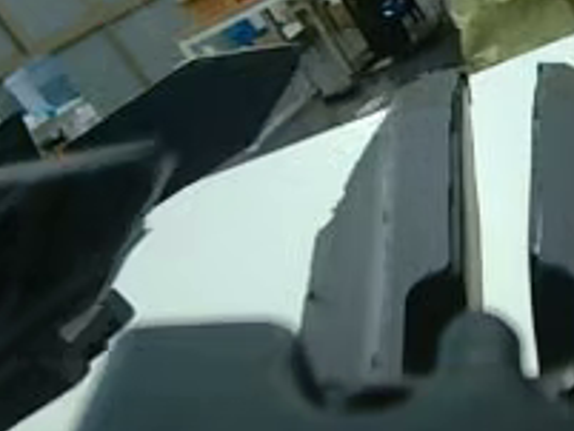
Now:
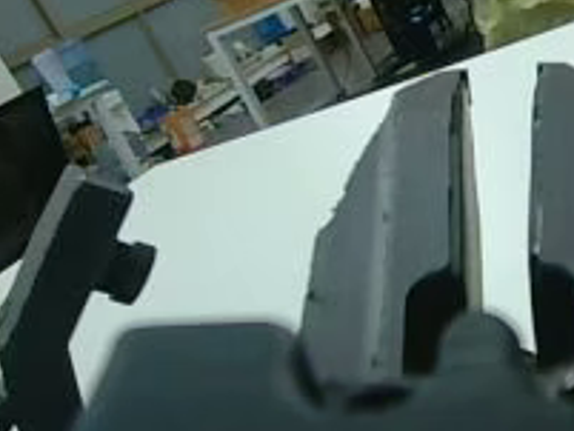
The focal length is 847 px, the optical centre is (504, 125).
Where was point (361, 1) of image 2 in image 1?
out of view
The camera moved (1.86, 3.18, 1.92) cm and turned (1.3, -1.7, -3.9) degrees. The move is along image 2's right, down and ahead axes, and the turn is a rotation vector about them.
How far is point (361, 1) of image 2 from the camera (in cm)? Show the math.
Match in image 1: out of view, so can't triangulate
Estimated depth ≈ 372.9 cm
